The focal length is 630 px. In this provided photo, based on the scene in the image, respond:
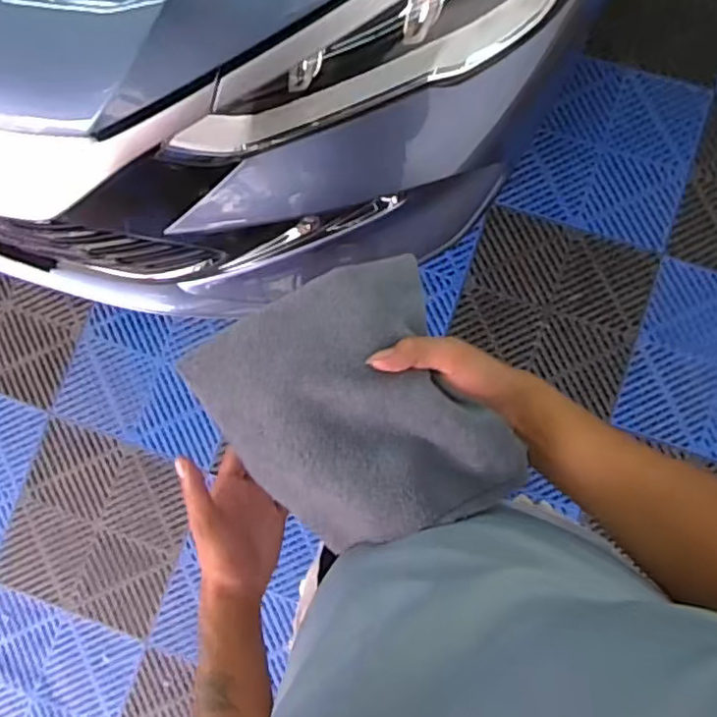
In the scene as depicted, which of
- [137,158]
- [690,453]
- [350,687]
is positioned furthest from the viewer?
[690,453]

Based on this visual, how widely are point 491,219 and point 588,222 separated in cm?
21.2

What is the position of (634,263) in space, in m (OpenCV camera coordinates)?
(0.601, -0.206, 1.379)

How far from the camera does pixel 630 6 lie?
54.03 inches

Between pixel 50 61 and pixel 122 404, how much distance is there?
87.5 cm

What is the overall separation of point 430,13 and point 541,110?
2.730ft

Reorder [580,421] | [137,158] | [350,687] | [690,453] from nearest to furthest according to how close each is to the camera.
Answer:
[350,687], [580,421], [137,158], [690,453]

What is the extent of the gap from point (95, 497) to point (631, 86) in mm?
1500

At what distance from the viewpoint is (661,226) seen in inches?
54.54

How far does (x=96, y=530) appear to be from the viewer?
141.6 centimetres

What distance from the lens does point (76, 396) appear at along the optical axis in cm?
142.3

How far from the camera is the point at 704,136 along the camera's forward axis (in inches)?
55.15

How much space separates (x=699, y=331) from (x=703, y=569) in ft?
3.646

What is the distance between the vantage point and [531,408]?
0.444 m

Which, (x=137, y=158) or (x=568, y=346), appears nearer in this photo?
(x=137, y=158)

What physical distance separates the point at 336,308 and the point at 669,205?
122.4cm

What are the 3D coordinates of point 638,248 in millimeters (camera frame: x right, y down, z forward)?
(608, -240, 1376)

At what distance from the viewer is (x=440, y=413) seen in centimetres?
41.7

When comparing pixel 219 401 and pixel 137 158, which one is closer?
pixel 219 401

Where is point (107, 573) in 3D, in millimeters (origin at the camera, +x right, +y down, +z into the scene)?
(-559, 478, 1415)

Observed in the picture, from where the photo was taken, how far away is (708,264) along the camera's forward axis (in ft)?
4.590

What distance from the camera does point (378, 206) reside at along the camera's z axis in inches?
33.84

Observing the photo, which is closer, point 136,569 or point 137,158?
point 137,158
